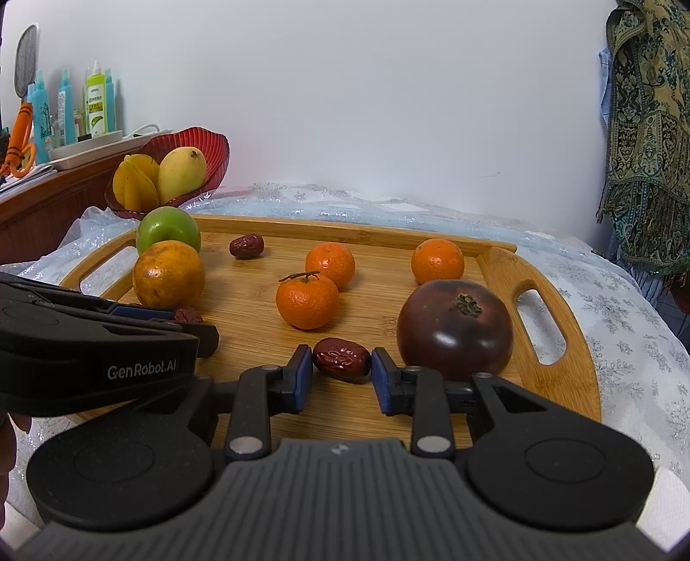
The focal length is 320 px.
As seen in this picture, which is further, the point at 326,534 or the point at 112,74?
the point at 112,74

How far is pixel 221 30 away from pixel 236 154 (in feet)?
0.95

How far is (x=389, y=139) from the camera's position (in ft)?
1.81

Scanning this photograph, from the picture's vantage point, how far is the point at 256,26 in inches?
18.82

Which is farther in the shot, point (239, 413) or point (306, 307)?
point (306, 307)

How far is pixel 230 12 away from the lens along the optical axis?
465 millimetres

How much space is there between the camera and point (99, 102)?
0.47 meters

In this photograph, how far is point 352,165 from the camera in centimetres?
59.0

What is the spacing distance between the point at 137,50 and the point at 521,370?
94.0 centimetres

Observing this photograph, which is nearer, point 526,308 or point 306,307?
point 306,307

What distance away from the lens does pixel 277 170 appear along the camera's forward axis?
0.63m

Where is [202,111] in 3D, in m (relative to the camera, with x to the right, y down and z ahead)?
(-0.304, -0.357, 0.587)

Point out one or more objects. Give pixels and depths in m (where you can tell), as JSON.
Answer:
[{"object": "date", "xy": [189, 315]}, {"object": "large orange", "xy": [168, 279], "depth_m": 0.181}, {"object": "bottles", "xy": [97, 106], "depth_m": 0.469}]

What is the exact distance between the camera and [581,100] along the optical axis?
0.41 meters

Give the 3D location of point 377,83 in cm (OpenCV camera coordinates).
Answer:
(6.4, -34.7, 50.3)

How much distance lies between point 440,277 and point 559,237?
1.285ft

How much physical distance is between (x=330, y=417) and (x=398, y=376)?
0.06 m

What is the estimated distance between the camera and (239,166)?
25.04 inches
